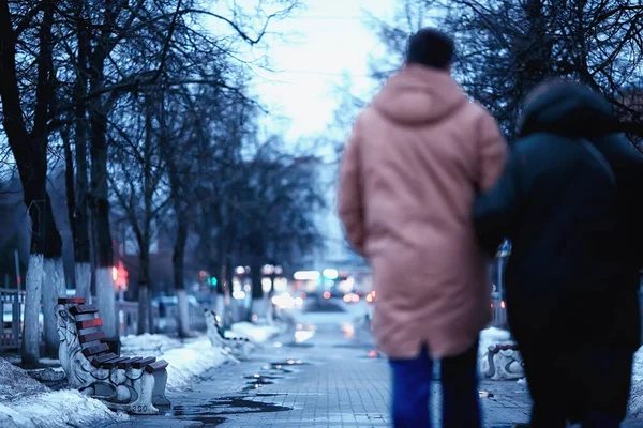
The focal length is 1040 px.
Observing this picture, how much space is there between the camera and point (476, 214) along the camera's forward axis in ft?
13.1

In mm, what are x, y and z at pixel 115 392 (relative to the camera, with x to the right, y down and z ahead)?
(-2153, 1863, 10828)

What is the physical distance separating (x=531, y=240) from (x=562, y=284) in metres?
0.23

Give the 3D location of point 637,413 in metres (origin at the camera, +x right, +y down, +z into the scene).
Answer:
(2.91, 1.85, 9.58)

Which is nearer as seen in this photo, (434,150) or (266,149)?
(434,150)

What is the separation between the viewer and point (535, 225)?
13.7ft

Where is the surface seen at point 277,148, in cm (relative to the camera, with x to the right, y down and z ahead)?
(-212, -315, 4953)

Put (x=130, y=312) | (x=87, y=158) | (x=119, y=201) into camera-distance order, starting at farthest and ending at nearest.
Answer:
(x=130, y=312) → (x=119, y=201) → (x=87, y=158)

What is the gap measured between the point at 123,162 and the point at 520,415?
1138 cm

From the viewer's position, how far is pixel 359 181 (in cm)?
419

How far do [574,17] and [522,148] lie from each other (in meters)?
9.63

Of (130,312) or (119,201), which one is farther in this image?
(130,312)

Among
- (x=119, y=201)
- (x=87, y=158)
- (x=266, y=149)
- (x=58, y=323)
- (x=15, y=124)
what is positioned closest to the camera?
(x=58, y=323)

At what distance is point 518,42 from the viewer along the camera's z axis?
1455cm

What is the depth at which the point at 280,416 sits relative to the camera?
10.2 metres

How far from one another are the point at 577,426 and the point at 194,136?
14368 millimetres

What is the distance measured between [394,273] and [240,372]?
16128mm

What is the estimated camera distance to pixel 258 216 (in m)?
48.0

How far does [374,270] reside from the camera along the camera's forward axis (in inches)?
159

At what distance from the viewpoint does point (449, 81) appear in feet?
13.8

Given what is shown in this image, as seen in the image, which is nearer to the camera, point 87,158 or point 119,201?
point 87,158

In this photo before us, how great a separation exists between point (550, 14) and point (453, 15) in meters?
5.21

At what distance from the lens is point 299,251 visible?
56.6 metres
